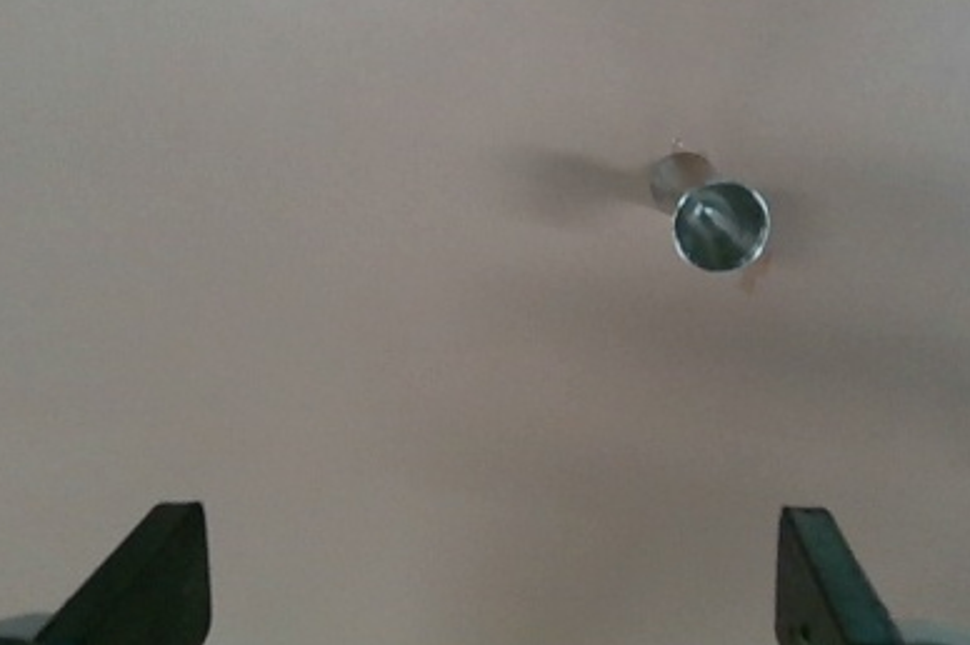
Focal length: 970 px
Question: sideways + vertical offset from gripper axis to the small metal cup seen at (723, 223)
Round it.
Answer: 9 centimeters right, 2 centimeters up

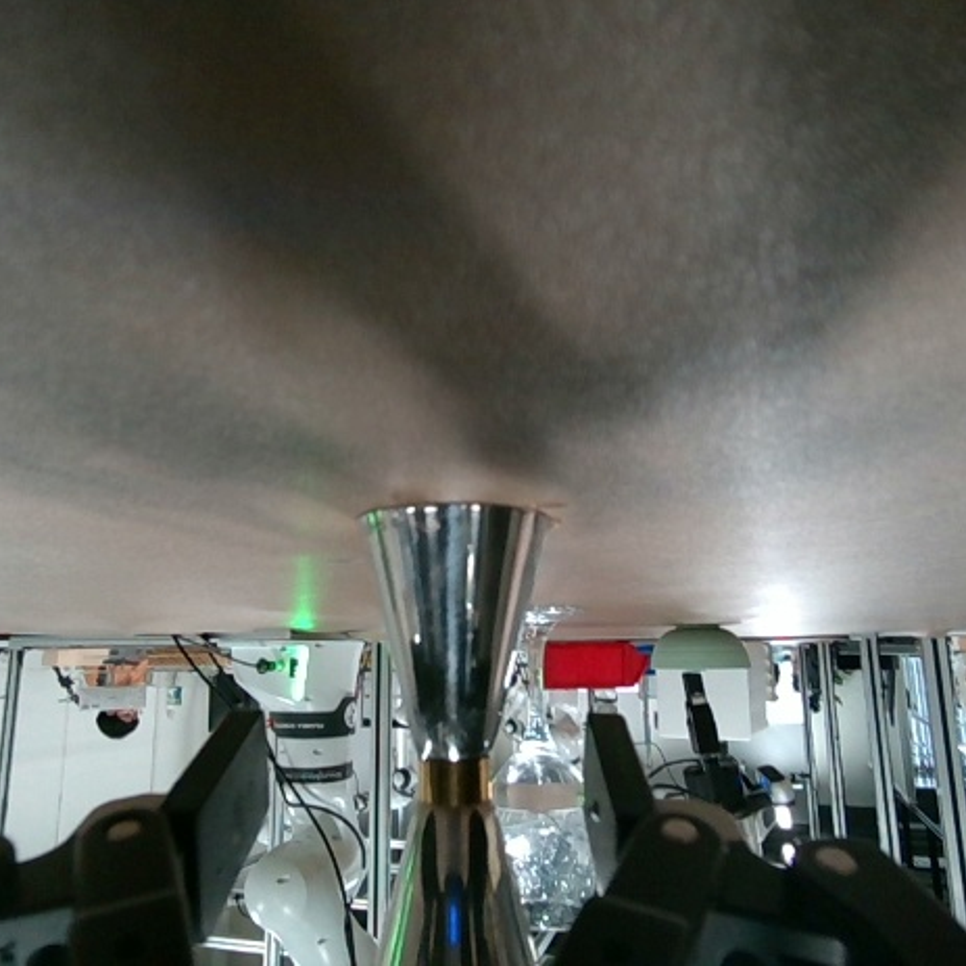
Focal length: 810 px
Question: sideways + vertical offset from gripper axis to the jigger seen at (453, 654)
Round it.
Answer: 1 centimeter right, 3 centimeters up

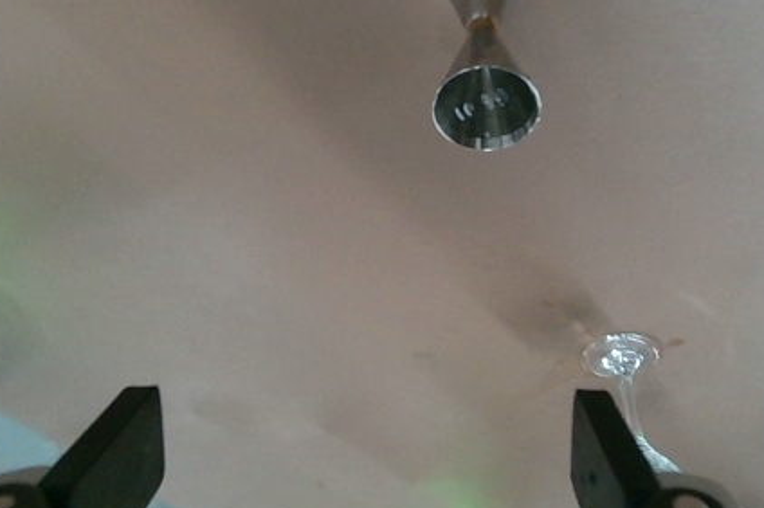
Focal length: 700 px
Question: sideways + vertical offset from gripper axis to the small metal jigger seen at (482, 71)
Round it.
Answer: 4 centimeters right, 9 centimeters up

